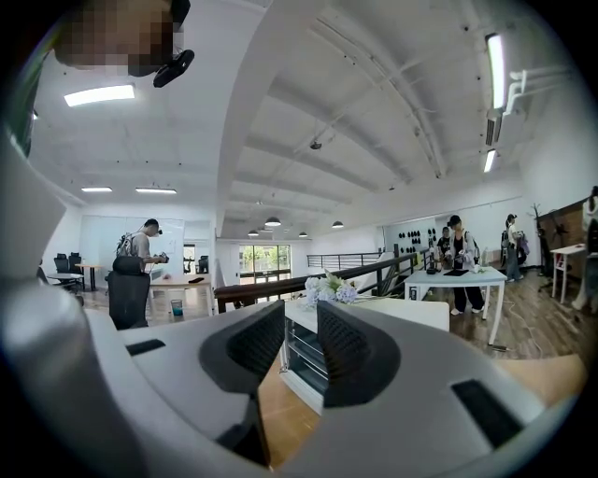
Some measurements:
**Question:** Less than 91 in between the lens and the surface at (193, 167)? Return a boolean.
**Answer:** false

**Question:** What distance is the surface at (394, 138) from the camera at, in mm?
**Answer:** Depth: 2564 mm.

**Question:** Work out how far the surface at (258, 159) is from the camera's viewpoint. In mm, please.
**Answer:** 3570 mm, roughly.

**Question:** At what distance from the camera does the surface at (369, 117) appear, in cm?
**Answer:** Somewhere near 210.6 cm.

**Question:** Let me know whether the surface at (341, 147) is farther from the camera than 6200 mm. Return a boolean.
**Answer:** false

